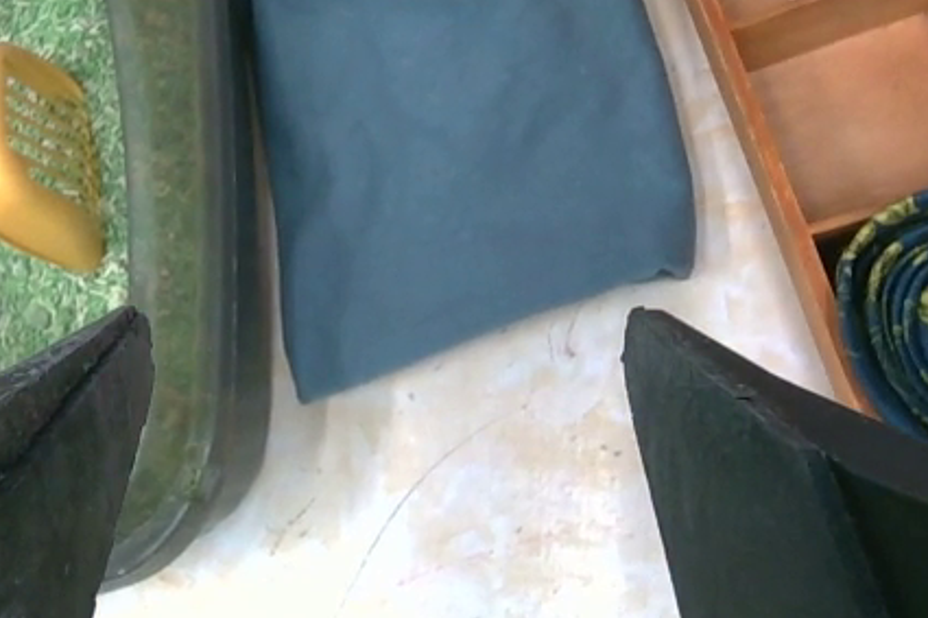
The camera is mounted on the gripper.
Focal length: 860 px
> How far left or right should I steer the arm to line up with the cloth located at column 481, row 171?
33 millimeters to the right.
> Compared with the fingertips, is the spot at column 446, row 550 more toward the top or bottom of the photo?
Bottom.
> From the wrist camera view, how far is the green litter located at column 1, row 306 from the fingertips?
394 millimeters.
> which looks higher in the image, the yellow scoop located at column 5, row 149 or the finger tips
The yellow scoop located at column 5, row 149.
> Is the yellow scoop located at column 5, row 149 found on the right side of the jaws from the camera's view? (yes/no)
No.
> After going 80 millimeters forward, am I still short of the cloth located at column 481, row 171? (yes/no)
Yes.
